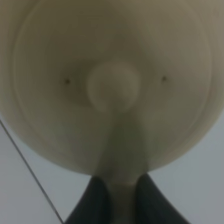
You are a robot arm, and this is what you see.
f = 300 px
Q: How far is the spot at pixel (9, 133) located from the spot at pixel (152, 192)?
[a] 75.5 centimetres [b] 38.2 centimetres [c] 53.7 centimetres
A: [c] 53.7 centimetres
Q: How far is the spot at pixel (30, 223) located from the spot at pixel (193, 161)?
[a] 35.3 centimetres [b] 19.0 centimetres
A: [a] 35.3 centimetres
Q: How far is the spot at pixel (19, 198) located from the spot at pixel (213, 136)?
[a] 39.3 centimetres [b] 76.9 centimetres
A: [a] 39.3 centimetres
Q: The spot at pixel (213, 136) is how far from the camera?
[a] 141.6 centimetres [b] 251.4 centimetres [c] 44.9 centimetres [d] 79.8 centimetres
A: [c] 44.9 centimetres
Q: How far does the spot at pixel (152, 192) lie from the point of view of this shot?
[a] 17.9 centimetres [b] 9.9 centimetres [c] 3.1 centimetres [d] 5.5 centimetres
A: [b] 9.9 centimetres
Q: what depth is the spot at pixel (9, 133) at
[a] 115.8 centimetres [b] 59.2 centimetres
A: [b] 59.2 centimetres
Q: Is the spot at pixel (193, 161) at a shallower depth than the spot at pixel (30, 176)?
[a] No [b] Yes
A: [b] Yes
